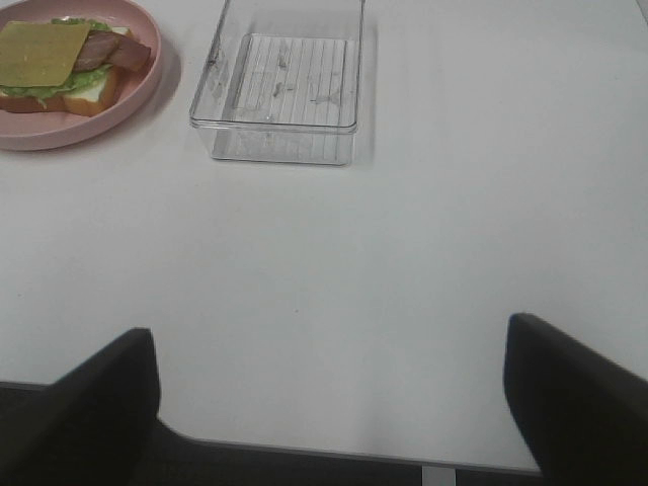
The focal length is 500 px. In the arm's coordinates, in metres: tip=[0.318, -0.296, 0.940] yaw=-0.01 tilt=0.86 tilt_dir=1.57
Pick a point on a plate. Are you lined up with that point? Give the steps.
Plate: at (23, 131)
Where the gripper would land if lowered straight down: (320, 440)
Offset right in the picture ≈ -0.255 m
Offset up in the picture ≈ 0.251 m
Picture right, in the arm's axes = (cos(yaw), sin(yaw)) = (cos(-0.01), sin(-0.01)) = (1.000, -0.010)
Picture up, in the arm's axes = (-sin(yaw), cos(yaw)) = (0.010, 1.000)
Move = offset right * picture right + offset up * picture up = -0.255 * (1.000, -0.010) + 0.251 * (0.010, 1.000) = (-0.252, 0.254) m
Goal = tip + move = (0.318, -0.296) + (-0.252, 0.254) = (0.066, -0.042) m
Length of the move = sqrt((-0.252)^2 + 0.254^2) = 0.358 m
Lined up (within 0.02 m)? 0.358 >= 0.02, so no
